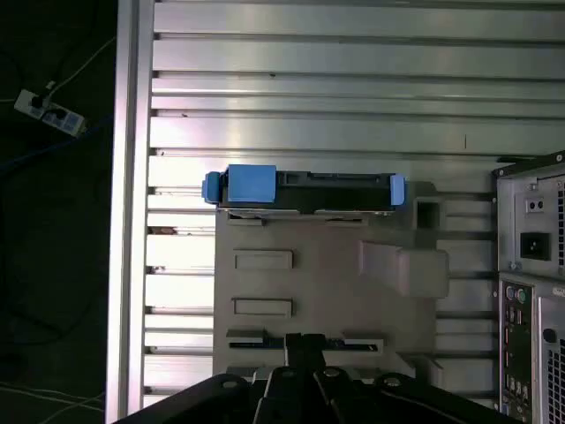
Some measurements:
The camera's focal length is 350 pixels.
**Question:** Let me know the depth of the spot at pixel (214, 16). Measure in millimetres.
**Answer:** 358 millimetres.

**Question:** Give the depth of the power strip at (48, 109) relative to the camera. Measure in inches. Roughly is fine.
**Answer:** 45 inches.

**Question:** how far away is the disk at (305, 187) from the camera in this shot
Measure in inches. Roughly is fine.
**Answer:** 8 inches.

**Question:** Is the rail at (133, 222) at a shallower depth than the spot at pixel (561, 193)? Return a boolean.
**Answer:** False

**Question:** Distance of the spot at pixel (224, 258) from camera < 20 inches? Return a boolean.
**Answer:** True

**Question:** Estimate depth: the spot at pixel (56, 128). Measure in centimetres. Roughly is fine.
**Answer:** 117 centimetres.

